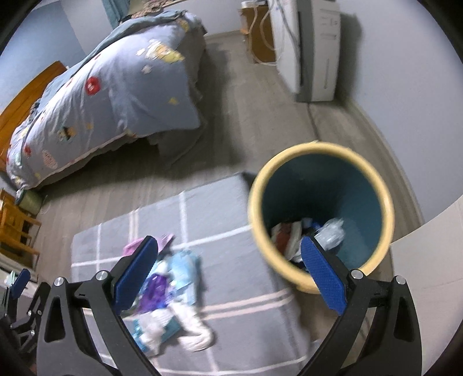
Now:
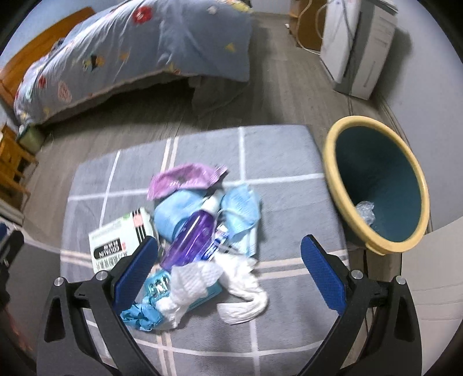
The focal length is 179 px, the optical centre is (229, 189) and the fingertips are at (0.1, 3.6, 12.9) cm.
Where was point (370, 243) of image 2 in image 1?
[301, 286]
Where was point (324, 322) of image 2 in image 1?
[269, 350]
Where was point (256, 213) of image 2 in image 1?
[190, 273]
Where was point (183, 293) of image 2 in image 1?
[150, 331]
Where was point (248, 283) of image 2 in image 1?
[194, 323]
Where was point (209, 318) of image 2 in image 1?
[178, 347]
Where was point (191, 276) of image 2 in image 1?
[150, 320]
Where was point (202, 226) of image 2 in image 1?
[158, 284]
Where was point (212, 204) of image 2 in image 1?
[163, 267]
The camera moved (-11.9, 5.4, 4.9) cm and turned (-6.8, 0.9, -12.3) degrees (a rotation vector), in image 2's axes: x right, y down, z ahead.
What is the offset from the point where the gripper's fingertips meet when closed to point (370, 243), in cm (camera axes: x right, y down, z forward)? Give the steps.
Match in image 1: (301, 286)
Lens distortion: too large to triangulate
Depth by eye ≈ 17.3 cm
Right of the camera ≈ 18.8 cm
Down from the camera ≈ 7.1 cm
Offset = (right, down, depth) − fingertips = (18.8, 7.1, 17.3) − (0.1, 3.6, 12.9) = (18.7, 3.5, 4.4) cm
Between the fingers? no
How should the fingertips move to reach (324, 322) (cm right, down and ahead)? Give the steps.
Match in image 1: (269, 350)
Lens distortion: too large to triangulate
Depth by eye ≈ 16.0 cm
Right of the camera ≈ 12.6 cm
Down from the camera ≈ 17.6 cm
Offset = (right, down, depth) − fingertips = (12.6, 17.6, 16.0) − (0.1, 3.6, 12.9) = (12.5, 14.0, 3.1) cm
Between the fingers? no
